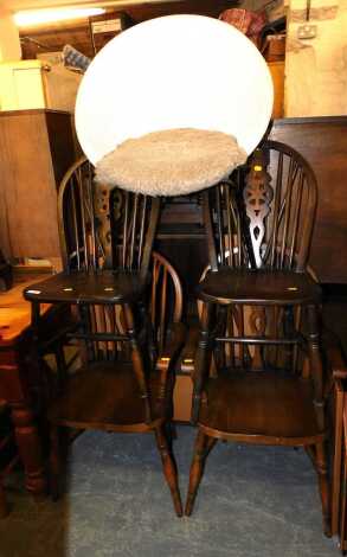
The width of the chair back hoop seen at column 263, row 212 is 0.36m.
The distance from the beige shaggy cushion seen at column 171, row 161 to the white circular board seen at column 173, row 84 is 0.23m.
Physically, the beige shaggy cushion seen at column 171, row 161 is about 0.44m in length.
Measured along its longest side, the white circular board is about 0.56m.
